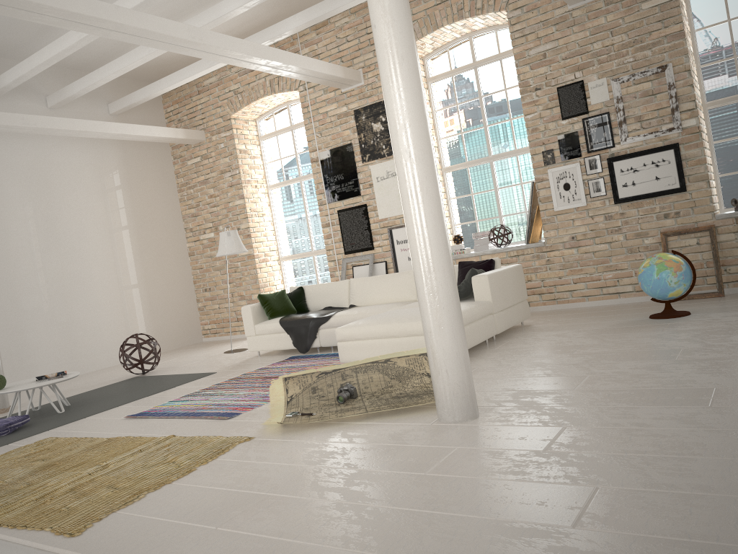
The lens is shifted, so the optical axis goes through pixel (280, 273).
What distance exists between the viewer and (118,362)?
1026 cm

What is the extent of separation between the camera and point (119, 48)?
9.78m

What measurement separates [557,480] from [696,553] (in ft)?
2.42

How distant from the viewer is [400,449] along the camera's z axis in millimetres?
3422

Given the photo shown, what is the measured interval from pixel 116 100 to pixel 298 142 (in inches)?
122

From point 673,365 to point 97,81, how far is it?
7806 mm

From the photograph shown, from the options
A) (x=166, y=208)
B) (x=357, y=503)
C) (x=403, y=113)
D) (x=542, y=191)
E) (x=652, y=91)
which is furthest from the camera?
(x=166, y=208)

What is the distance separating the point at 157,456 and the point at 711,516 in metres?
2.99

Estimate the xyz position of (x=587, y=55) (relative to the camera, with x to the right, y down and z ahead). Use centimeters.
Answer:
(353, -250, 739)

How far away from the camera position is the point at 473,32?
8.80 metres

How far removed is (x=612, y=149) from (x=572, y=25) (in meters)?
1.52

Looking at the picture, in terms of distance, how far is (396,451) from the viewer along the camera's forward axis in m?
3.39

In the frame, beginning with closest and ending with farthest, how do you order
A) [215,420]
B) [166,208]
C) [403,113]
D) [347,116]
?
[403,113] → [215,420] → [347,116] → [166,208]

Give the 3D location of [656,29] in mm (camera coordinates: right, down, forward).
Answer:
(4072, -2642, 6950)

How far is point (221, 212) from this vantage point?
36.5ft

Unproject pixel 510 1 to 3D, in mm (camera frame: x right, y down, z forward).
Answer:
(2808, -3314, 7838)

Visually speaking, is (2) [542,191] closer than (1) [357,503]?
No

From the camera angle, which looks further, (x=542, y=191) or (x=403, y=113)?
(x=542, y=191)

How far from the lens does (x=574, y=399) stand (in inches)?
150

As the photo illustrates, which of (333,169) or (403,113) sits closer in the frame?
(403,113)

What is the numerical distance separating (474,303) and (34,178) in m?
6.68

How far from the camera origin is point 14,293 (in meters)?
9.04

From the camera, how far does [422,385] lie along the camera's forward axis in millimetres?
4847
